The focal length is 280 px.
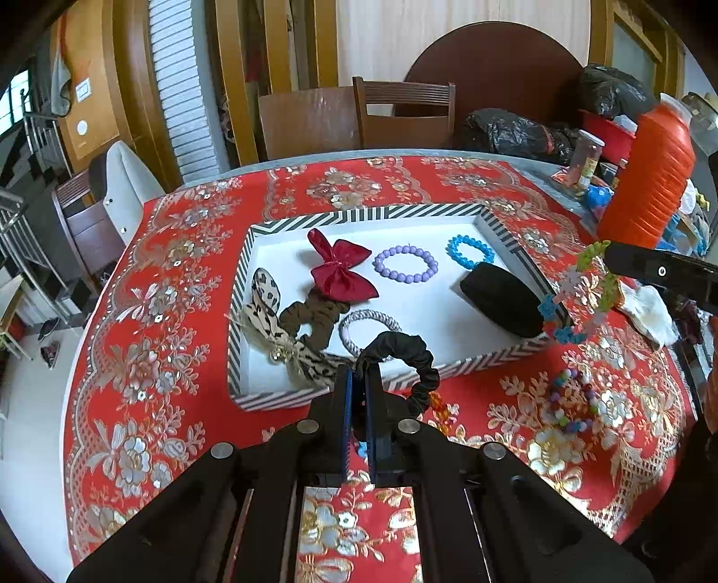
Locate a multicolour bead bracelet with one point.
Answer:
(575, 399)

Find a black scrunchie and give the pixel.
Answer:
(411, 359)

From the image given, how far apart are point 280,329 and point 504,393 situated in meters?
0.214

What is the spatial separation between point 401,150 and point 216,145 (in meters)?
0.816

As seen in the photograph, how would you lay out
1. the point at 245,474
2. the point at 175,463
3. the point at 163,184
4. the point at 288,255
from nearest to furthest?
1. the point at 245,474
2. the point at 175,463
3. the point at 288,255
4. the point at 163,184

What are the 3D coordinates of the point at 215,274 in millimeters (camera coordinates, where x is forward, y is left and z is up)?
(326, 189, 35)

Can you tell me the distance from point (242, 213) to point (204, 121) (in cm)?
77.7

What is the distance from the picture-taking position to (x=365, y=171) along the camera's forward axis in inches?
20.16

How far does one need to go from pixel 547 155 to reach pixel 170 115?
57.37 inches

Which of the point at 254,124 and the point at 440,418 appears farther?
the point at 254,124

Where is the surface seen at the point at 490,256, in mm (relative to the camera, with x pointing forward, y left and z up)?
(328, -170, 58)

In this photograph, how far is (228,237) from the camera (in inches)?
14.81

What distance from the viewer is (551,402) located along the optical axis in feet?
0.684

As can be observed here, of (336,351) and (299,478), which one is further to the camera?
(336,351)

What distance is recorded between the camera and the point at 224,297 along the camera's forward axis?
30.0 cm

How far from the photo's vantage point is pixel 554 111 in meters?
0.898

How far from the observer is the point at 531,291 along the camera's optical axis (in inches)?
9.53

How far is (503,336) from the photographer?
10.20 inches

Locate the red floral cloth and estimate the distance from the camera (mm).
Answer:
(148,359), 241 mm

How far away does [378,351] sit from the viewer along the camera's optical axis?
124 mm
